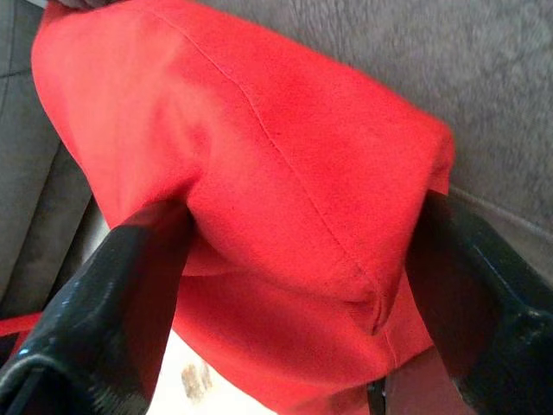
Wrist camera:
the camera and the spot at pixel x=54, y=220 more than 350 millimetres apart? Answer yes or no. yes
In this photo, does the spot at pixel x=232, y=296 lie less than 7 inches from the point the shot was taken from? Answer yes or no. yes
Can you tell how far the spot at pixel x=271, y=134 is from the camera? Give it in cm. 8.0 centimetres.
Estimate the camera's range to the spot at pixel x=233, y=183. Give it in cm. 8.2 centimetres from the camera.
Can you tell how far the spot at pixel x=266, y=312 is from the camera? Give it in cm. Estimated at 10.8 centimetres.
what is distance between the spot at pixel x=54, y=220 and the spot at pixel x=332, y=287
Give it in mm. Close to 981 millimetres.
